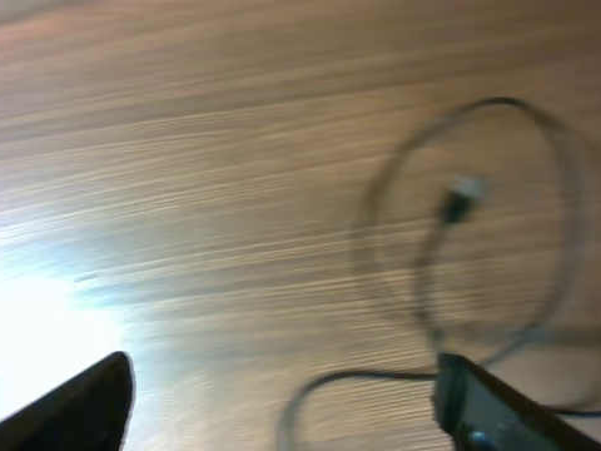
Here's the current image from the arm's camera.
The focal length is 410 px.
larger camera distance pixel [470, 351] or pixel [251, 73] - Pixel [251, 73].
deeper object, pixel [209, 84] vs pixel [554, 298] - Pixel [209, 84].
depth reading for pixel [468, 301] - 240 mm.
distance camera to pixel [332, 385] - 240 mm.
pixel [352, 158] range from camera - 264 mm.
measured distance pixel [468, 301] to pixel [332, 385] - 94 mm.
